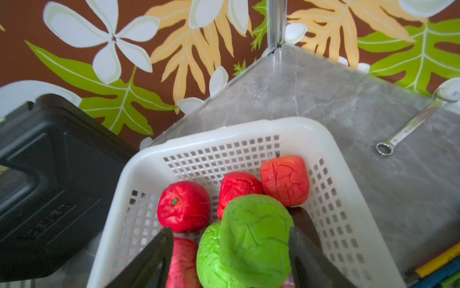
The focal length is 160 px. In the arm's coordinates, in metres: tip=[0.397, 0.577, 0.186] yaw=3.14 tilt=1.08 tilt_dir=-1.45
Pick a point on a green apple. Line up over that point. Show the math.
Green apple: at (256, 236)
Where the gripper would land: (255, 251)
Gap right in the picture ≈ 0.014 m
Gap up in the picture ≈ 0.002 m
Picture right, in the arm's axes = (cos(yaw), sin(yaw)) = (cos(3.14), sin(3.14)) = (-1.000, 0.002)
Picture up, in the arm's axes = (-sin(yaw), cos(yaw)) = (-0.002, -1.000)
Move = gap right × picture right + gap up × picture up = 0.014 × (-1.000, 0.002) + 0.002 × (-0.002, -1.000) = (-0.014, -0.002) m
New position = tip + move = (0.397, 0.577) + (-0.014, -0.002) = (0.383, 0.575) m
Length of the move = √((-0.014)² + (-0.002)²) = 0.014 m
Lined up before the move (within 0.02 m)? 0.014 < 0.02, so yes
